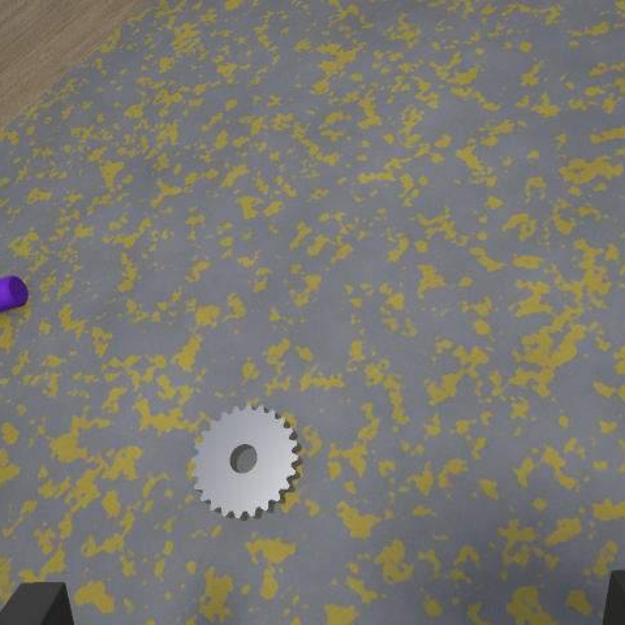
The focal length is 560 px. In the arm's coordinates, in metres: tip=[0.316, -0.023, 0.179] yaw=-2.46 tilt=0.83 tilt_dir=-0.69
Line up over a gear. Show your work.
Gear: at (267, 469)
Where the gripper would land if lowered vertically: (388, 613)
Offset right in the image ≈ -0.041 m
Offset up in the image ≈ 0.048 m
Image right, in the arm's axes = (cos(yaw), sin(yaw)) = (cos(-2.46), sin(-2.46)) = (-0.777, -0.630)
Image up, in the arm's axes = (-sin(yaw), cos(yaw)) = (0.630, -0.777)
Move = offset right × image right + offset up × image up = -0.041 × (-0.777, -0.630) + 0.048 × (0.630, -0.777) = (0.062, -0.011) m
New position = tip + move = (0.316, -0.023) + (0.062, -0.011) = (0.378, -0.034) m
Distance to move = √(0.062² + (-0.011)²) = 0.063 m
Lined up before the move (within 0.02 m)? 0.063 ≥ 0.02, so no
